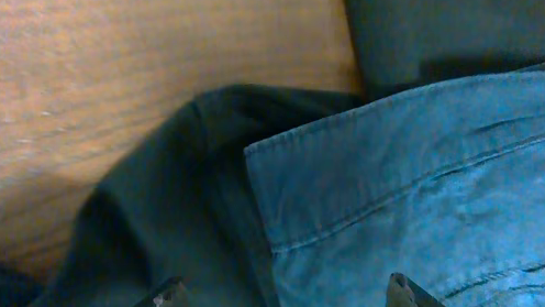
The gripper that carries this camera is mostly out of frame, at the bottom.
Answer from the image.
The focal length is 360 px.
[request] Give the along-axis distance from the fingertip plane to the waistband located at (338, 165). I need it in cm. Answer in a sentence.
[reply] Moving straight along its axis, the tool tip reaches the level of the waistband located at (338, 165) after 5.6 cm.
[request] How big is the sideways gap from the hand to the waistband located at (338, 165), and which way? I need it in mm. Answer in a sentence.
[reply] To be in line with the waistband located at (338, 165), the fingertips should slide 21 mm to the right.
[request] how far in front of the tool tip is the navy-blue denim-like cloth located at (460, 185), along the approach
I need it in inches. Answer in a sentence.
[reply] Along where the gripper points, the separation between its tips and the navy-blue denim-like cloth located at (460, 185) is 2.6 in.
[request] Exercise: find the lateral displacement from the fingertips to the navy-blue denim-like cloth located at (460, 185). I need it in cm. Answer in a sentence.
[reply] Relative to the jaws, the side-to-side position of the navy-blue denim-like cloth located at (460, 185) is 7.7 cm to the right.
